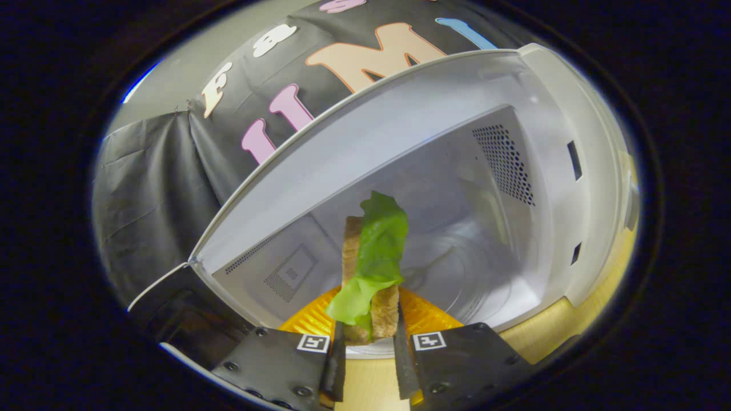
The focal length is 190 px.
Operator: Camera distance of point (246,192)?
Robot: 3.0 inches
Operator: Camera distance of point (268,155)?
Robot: 18.3 inches
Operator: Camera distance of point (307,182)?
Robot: 2.8 inches
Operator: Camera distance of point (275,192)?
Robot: 3.0 inches
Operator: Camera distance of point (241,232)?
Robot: 3.6 inches
